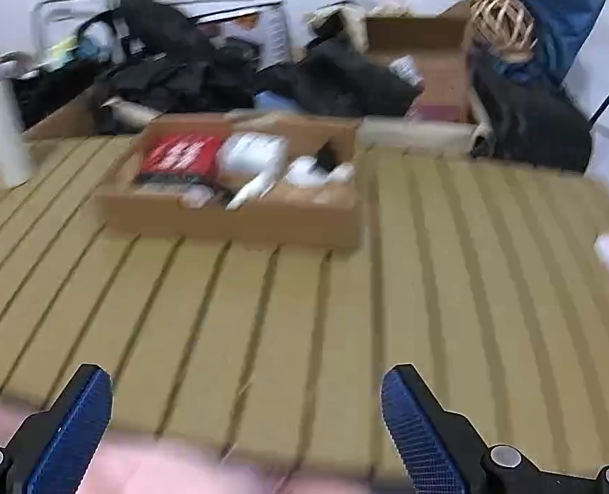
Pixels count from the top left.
Question: What distance separates the spot at x=295, y=190 from the camera? Use inches.
Answer: 23.4

Question: What's the camera depth reading for the red packet at x=181, y=153? Use inches.
Answer: 23.9

Question: How far is the spot at x=245, y=231 from where the picture was taken? Use inches.
Answer: 19.1

Question: Tell me the distance from the viewpoint to the spot at x=270, y=294. Use inches.
Answer: 17.7

Question: How far from the camera would you say the spot at x=276, y=176 is? Use inches.
Answer: 23.5

